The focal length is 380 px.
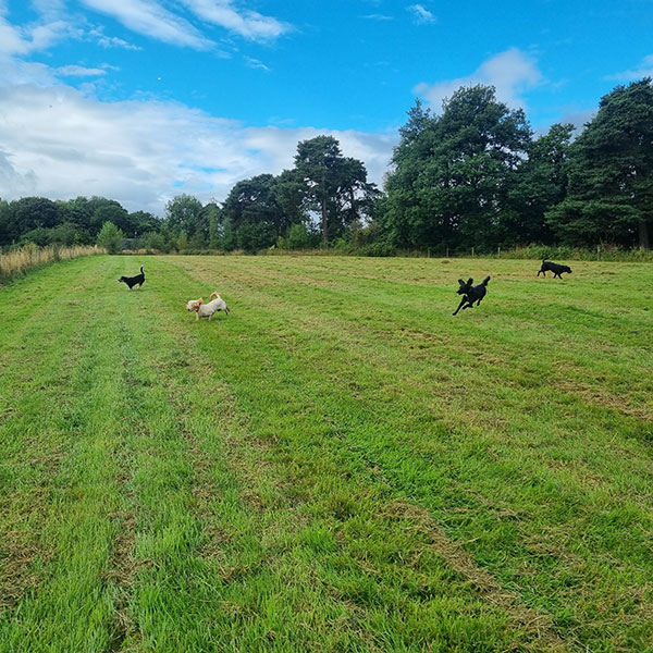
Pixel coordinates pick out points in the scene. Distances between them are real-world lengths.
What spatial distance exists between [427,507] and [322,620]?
1060 millimetres

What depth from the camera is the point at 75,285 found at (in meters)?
14.4

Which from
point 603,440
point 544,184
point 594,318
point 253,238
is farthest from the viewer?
point 253,238

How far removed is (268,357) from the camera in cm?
593

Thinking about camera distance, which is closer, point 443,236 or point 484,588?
point 484,588

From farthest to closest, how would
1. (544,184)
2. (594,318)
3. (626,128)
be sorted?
(544,184), (626,128), (594,318)

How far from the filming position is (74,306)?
33.7 feet

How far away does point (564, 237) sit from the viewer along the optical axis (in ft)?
112

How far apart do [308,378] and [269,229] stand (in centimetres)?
6448

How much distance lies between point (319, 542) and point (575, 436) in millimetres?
2680

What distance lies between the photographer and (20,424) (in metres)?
3.62

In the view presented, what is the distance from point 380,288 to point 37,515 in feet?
41.4

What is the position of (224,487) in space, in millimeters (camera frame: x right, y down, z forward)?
(-742, 1171, 2762)

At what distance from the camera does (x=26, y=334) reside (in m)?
7.14

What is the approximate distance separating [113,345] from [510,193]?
38572 mm

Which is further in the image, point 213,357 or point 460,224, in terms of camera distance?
point 460,224

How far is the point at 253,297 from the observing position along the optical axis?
12.2 metres

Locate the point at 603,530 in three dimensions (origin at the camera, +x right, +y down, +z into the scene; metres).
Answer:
(1.71, 1.26, 2.34)

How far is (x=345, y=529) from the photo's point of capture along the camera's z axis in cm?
233

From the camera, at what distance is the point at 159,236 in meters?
62.9

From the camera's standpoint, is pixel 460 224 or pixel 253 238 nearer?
pixel 460 224

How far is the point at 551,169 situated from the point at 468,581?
143 ft

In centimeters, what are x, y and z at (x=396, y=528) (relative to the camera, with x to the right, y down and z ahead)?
(44, 125, 235)
